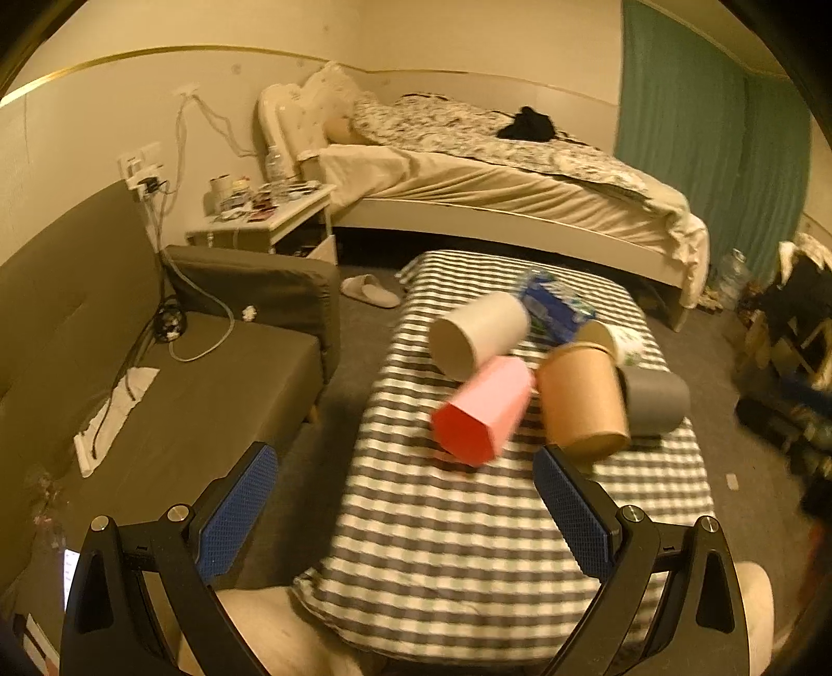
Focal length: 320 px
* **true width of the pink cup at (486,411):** 5.9 cm
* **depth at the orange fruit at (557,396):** not visible
